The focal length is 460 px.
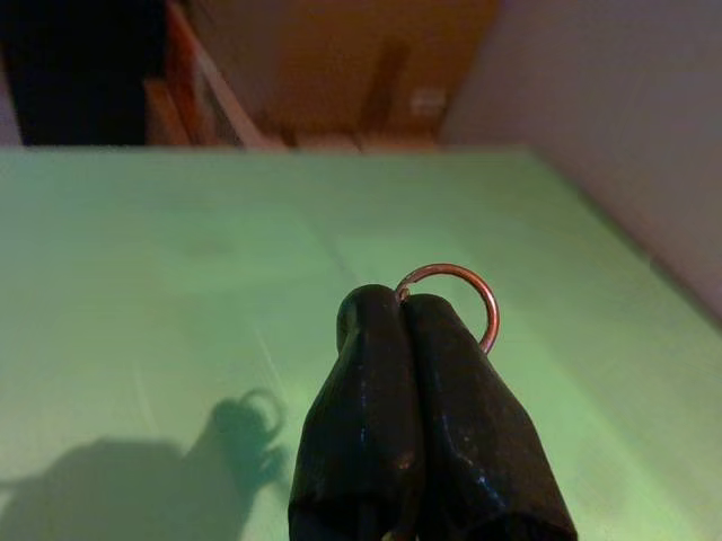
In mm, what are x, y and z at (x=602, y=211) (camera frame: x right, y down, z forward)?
(301, -87, 567)

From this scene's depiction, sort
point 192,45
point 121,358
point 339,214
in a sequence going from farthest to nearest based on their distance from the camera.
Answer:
point 192,45, point 339,214, point 121,358

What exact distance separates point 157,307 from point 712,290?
57.1cm

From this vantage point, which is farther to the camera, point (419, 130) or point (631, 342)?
point (419, 130)

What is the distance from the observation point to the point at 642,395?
1.193ft

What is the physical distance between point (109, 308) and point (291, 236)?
13.3 centimetres

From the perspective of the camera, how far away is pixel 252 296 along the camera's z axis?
288 millimetres

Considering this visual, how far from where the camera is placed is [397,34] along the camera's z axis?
0.54m

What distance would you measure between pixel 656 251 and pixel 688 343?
141mm

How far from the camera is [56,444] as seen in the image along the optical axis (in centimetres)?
20.0

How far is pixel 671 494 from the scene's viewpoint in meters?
0.31

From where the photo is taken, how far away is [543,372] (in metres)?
0.34

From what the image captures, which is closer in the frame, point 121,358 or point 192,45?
point 121,358

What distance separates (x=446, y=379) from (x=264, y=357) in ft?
0.69

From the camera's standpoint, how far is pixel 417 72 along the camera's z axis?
1.983ft

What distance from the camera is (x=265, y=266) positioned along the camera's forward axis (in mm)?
309

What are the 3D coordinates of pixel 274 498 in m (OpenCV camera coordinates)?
(-0.045, 0.107, 0.217)
